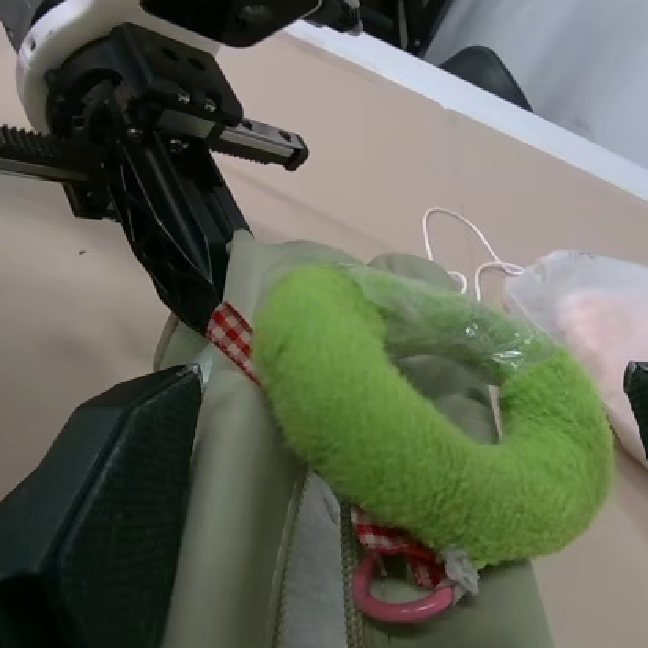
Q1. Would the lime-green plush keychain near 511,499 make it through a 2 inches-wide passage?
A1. No.

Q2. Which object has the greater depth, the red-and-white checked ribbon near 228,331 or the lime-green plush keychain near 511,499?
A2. The red-and-white checked ribbon.

